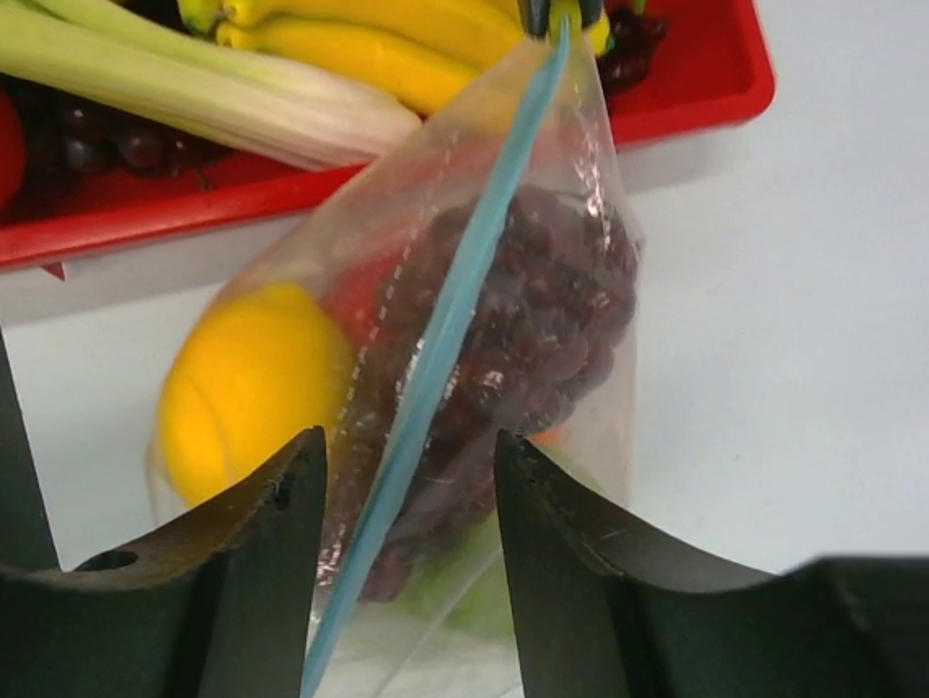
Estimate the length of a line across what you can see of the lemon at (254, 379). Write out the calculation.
Physical span ≈ 6.8 cm
Edges: (156, 435), (341, 330)
Span in pixels = √((341 - 156)² + (435 - 330)²) = 213 px
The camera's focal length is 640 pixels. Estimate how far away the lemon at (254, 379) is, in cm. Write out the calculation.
Distance = focal length · physical span / span in pixels = 640 · 6.8 / 213 = 20.4 cm
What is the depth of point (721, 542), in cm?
38.2
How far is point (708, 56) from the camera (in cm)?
33.4
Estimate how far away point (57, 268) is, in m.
0.303
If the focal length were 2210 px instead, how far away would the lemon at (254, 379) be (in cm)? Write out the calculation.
Distance = focal length · physical span / span in pixels = 2210 · 6.8 / 213 = 70.6 cm
